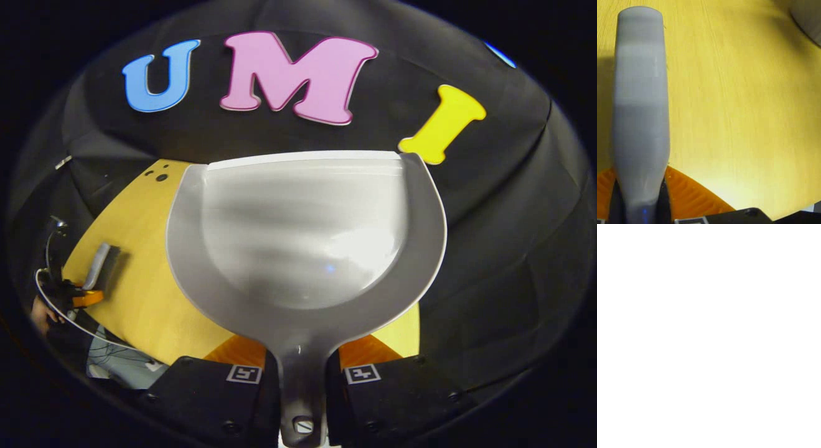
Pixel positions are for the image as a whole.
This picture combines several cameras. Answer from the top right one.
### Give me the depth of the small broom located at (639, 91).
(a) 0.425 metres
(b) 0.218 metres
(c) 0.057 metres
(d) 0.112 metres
(d)

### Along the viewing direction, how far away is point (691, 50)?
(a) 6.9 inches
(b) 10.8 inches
(b)

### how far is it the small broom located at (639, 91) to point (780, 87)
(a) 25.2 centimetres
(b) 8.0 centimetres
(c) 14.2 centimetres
(a)

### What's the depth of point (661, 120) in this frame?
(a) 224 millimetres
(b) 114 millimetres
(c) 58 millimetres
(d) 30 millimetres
(b)

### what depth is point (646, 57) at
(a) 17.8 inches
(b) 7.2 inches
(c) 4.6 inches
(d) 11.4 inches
(c)

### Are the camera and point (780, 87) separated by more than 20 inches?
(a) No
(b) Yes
(a)

